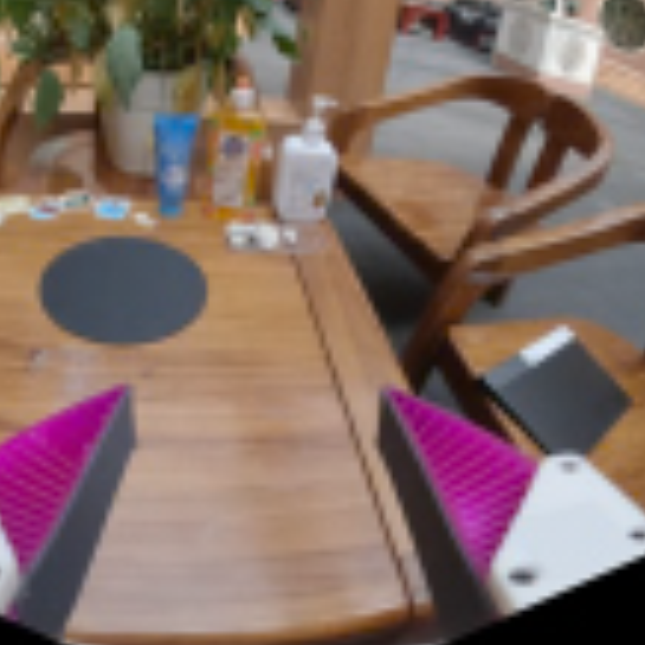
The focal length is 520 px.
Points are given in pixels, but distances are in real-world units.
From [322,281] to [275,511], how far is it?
35.2cm

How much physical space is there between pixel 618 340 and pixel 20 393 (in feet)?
3.747

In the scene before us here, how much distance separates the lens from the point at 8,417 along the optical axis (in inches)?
17.00

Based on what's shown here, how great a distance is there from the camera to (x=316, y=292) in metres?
0.681

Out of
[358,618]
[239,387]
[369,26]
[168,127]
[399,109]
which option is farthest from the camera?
[369,26]

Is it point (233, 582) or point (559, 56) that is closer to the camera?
point (233, 582)

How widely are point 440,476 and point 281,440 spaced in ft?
1.288

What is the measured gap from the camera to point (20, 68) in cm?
102.4

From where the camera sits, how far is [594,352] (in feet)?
3.286

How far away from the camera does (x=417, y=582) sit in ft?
1.316

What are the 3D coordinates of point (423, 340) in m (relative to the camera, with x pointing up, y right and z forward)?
(-0.039, 0.195, 0.997)

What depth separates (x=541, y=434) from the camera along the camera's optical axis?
76.5 centimetres

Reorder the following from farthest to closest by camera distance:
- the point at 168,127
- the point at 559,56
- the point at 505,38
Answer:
the point at 505,38
the point at 559,56
the point at 168,127

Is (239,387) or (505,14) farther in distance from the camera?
(505,14)

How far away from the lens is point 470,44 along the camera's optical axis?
600.2 centimetres

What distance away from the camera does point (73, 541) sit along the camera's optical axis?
0.322 ft

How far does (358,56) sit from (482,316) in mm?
1015

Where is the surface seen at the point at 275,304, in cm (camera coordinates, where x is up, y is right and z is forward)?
(2.2, -5.9, 65.2)

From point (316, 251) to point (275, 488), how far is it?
398mm

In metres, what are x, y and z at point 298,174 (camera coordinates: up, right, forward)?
(0.221, -0.034, 0.757)

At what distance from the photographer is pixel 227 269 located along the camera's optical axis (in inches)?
27.13

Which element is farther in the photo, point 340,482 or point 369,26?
point 369,26

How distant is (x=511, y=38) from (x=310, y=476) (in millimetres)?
6318
